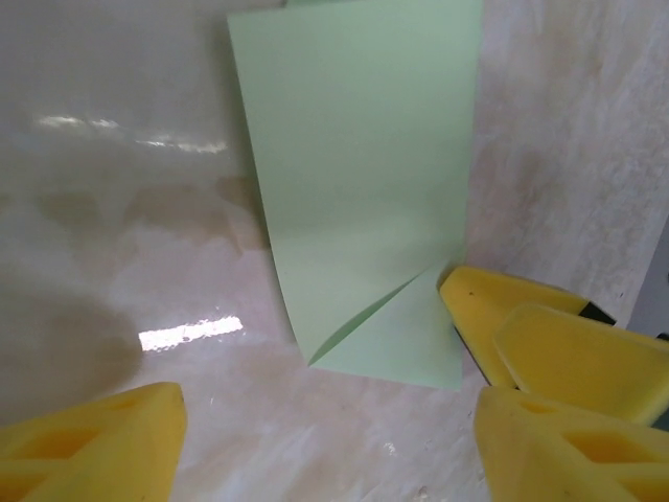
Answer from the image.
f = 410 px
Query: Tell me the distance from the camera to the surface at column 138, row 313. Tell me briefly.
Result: Its depth is about 9.6 centimeters.
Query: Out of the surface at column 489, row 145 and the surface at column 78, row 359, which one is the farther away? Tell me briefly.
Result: Farther: the surface at column 489, row 145
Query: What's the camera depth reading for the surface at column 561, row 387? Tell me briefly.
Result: Approximately 9.8 centimeters.
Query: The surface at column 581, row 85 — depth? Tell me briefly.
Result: It's about 22.2 centimeters away.
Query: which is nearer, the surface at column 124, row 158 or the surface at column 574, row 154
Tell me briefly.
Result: It's the surface at column 124, row 158.
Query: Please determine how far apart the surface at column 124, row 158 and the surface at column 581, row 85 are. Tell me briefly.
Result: approx 23.9 centimeters
